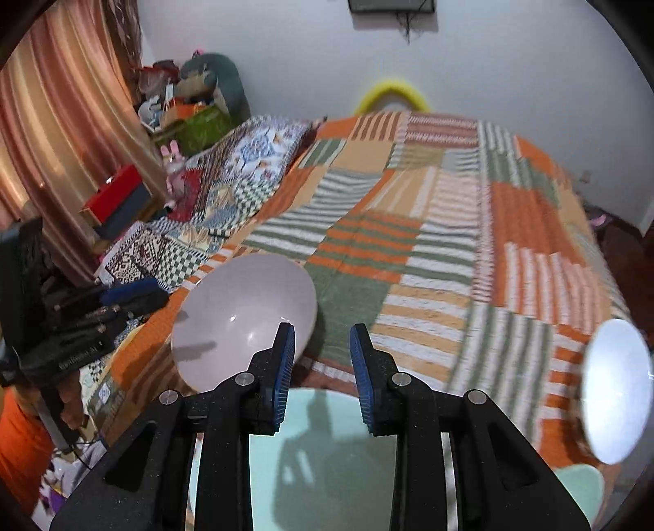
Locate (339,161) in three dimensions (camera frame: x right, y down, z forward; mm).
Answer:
(44, -245, 529)

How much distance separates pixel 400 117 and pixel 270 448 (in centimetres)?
71.4

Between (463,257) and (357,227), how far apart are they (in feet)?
0.471

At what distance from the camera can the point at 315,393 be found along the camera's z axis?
179 mm

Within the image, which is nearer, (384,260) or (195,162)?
(384,260)

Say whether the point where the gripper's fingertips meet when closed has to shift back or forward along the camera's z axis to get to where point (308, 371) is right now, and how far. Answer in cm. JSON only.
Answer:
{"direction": "forward", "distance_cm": 8.6}

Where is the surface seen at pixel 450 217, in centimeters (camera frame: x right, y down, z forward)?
(18.0, -7.4, 31.3)

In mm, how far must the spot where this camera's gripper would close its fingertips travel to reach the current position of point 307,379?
102

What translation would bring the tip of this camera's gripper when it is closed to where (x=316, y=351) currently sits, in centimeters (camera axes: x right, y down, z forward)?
(-0.5, 3.8, 9.8)

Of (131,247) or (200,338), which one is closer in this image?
(200,338)

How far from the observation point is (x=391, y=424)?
0.064 metres

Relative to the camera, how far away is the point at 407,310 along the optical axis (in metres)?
0.231

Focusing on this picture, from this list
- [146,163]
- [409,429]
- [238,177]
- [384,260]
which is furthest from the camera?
[146,163]

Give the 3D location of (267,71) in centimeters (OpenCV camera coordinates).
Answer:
(-31.3, -117.8, 112.1)

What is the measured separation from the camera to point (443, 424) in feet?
0.198

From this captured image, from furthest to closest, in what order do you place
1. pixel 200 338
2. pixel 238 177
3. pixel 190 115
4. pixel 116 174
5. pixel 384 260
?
pixel 190 115 > pixel 116 174 > pixel 238 177 > pixel 384 260 > pixel 200 338

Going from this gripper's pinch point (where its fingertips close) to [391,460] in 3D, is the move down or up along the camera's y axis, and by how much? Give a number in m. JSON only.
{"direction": "down", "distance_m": 0.098}

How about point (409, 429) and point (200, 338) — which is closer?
point (409, 429)

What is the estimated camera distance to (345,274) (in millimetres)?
285

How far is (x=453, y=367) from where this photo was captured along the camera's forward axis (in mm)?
181

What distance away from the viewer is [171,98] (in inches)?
42.05

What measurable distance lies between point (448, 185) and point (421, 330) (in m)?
0.287

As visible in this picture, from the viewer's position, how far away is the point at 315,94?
1.188 meters

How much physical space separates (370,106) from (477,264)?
1.256 meters

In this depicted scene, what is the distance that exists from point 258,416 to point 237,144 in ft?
2.535

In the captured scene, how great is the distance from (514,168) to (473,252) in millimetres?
309

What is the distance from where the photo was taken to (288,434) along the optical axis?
6.71 inches
